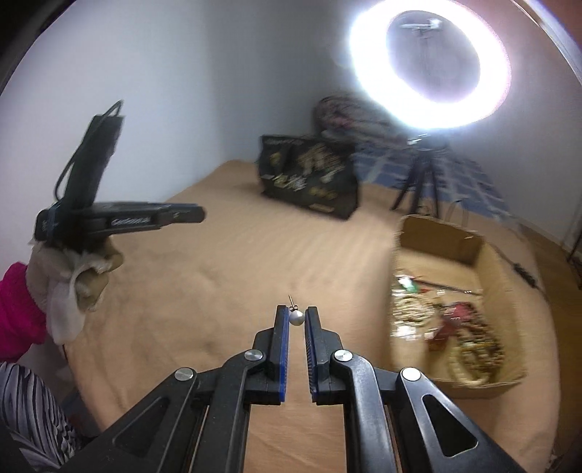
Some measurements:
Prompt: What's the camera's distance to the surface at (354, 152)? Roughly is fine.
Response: 15 inches

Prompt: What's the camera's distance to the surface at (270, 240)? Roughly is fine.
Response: 15 inches

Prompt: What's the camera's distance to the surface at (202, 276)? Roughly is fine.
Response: 13 inches

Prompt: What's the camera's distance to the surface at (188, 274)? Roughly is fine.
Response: 13 inches

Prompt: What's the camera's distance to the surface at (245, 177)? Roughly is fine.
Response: 25 inches

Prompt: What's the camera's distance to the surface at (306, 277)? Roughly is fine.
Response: 13 inches

